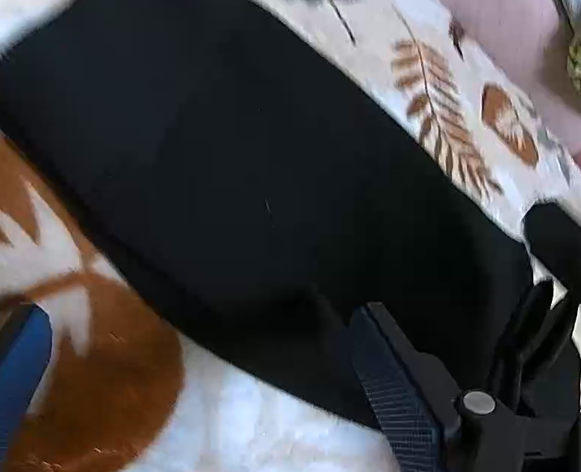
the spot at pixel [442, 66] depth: 385 mm.
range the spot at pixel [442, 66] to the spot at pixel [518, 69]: 298 mm.
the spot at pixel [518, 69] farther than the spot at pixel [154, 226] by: 452 mm.
